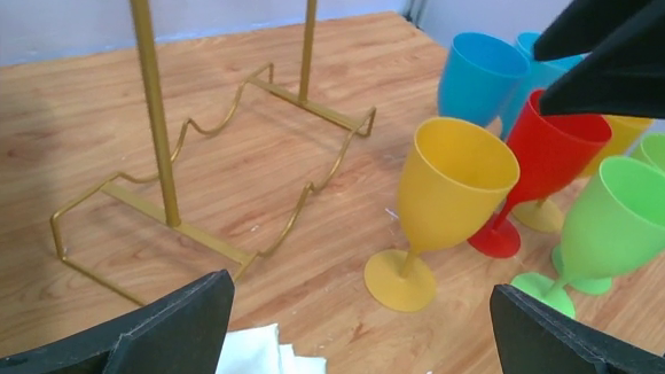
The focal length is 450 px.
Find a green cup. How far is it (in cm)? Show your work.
Position in the image: (649, 200)
Opposite edges: (568, 213), (639, 267)
Size in pixels = √((639 - 568)² + (267 - 213)²) = 89 px
True size ≈ 7.0 cm
Distance from the camera = focal length · true size / size in pixels = 450 · 7.0 / 89 = 35.4 cm
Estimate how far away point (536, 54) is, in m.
0.28
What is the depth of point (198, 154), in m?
0.50
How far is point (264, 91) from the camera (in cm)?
60.6
